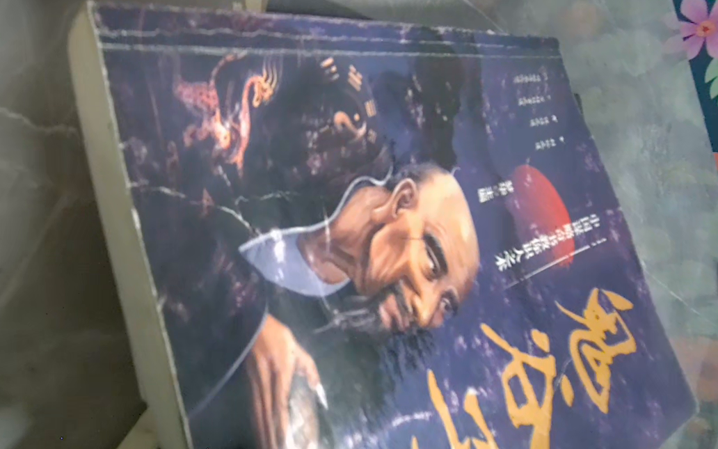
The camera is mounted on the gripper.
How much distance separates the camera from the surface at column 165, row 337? About 7.8 centimetres from the camera.
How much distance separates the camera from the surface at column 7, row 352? About 8.3 centimetres from the camera.
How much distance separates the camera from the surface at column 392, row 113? About 14.3 centimetres from the camera.
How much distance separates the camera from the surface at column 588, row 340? About 19.7 centimetres from the camera.
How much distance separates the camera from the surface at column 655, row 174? About 41.3 centimetres from the camera.
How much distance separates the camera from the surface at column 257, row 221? About 9.9 centimetres from the camera.
